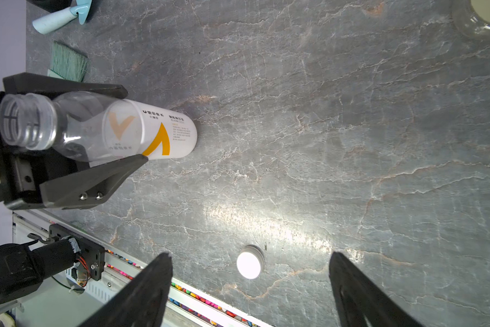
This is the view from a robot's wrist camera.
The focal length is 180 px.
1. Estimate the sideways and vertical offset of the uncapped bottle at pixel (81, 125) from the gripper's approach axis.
Go 13.5 cm left and 4.5 cm up.
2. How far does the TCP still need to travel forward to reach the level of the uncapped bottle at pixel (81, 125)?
Roughly 7.9 cm ahead of the tips.
